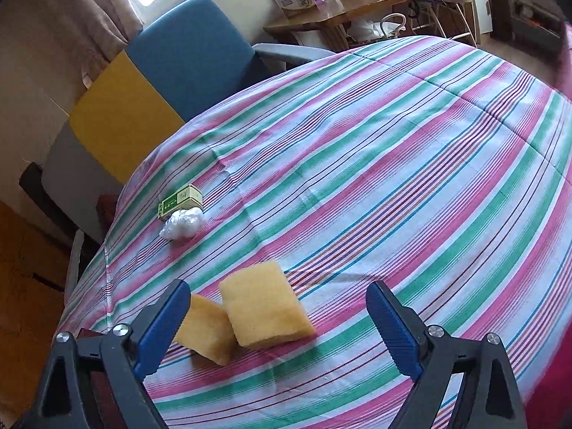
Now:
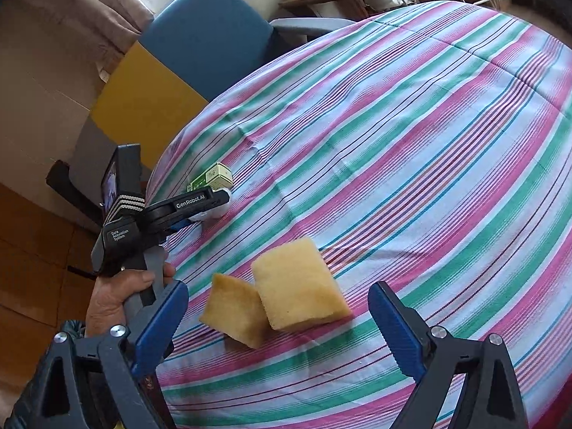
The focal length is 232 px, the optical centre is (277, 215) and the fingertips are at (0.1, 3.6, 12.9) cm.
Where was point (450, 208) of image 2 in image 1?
[411, 235]
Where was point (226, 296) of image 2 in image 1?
[194, 314]
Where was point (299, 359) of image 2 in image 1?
[265, 376]
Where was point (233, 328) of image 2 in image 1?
[201, 345]
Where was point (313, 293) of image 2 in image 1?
[279, 313]
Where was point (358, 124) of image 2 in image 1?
[327, 154]
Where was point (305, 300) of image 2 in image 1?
[272, 319]
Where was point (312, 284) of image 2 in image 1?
[278, 304]
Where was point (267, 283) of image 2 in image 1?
[235, 302]
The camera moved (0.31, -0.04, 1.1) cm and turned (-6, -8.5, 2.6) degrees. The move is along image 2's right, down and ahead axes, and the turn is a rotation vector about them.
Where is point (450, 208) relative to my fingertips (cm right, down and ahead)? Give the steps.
In image 1: (411, 235)
Lens distortion: too large to triangulate
Estimated depth ≈ 14.7 cm
Right of the camera ≈ 13.8 cm
Down from the camera ≈ -0.5 cm
Offset = (right, down, depth) - fingertips = (13.8, -0.5, 14.7) - (0.1, 3.6, 12.9) = (13.7, -4.1, 1.8) cm
Between the fingers? no
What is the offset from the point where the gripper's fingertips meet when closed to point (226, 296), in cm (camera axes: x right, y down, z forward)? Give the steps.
In image 1: (194, 314)
Lens distortion: too large to triangulate
Estimated depth ≈ 21.2 cm
Right of the camera ≈ -5.0 cm
Down from the camera ≈ 7.9 cm
Offset = (right, down, depth) - fingertips = (-5.0, 7.9, 21.2) - (0.1, 3.6, 12.9) = (-5.1, 4.3, 8.3) cm
Between the fingers? no
